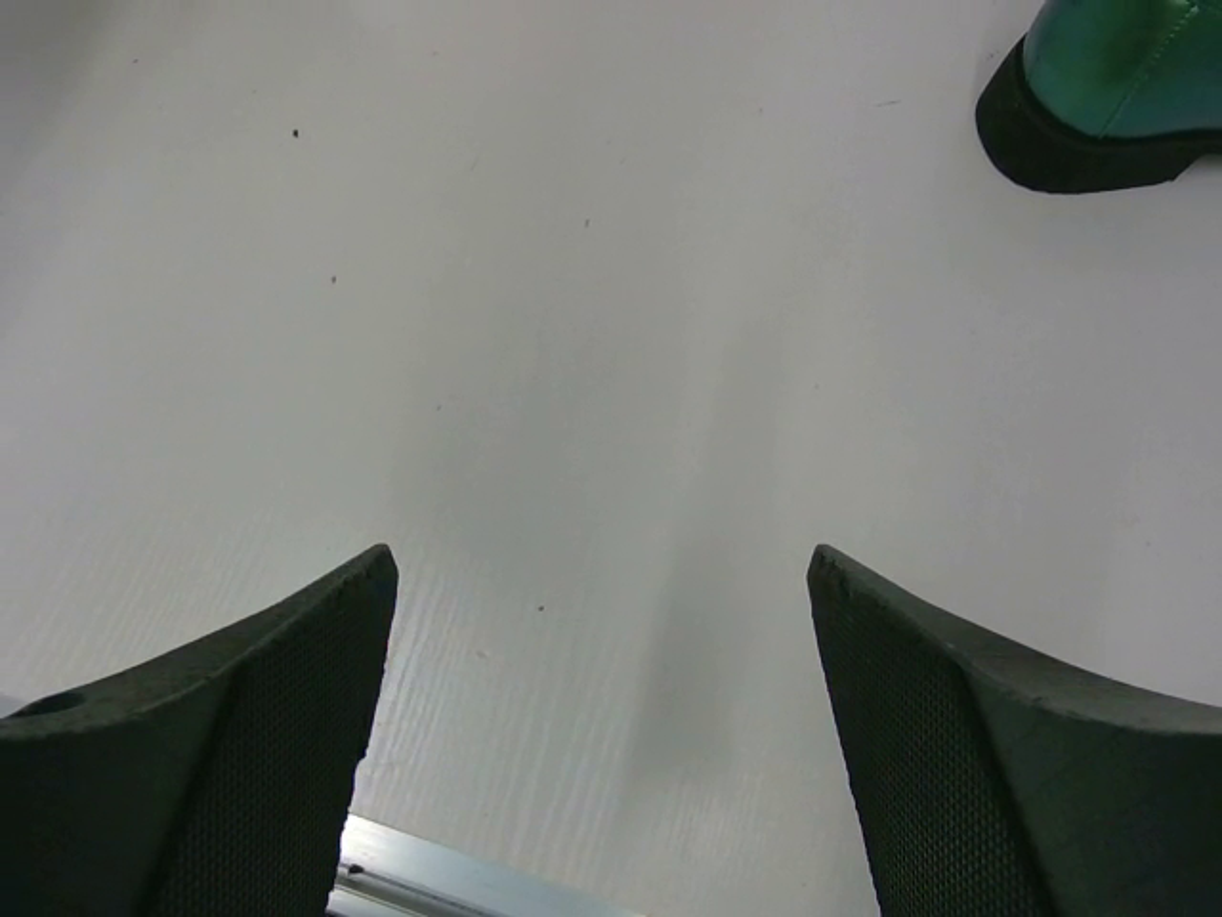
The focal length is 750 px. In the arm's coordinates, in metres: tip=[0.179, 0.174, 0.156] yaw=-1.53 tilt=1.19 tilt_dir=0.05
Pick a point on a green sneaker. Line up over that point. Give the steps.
Green sneaker: pixel (1104, 100)
Where the gripper would land: (613, 636)
Error right in the image ≈ 0.205 m
Error up in the image ≈ 0.206 m
Image right, in the arm's axes = (cos(yaw), sin(yaw)) = (cos(-1.53), sin(-1.53)) = (0.041, -0.999)
Image up, in the arm's axes = (-sin(yaw), cos(yaw)) = (0.999, 0.041)
Move = error right × image right + error up × image up = 0.205 × (0.041, -0.999) + 0.206 × (0.999, 0.041) = (0.214, -0.196) m
Target = tip + move = (0.179, 0.174) + (0.214, -0.196) = (0.393, -0.022) m
Distance to move = √(0.214² + (-0.196)²) = 0.290 m
Already lined up (within 0.02 m)? 0.290 ≥ 0.02, so no
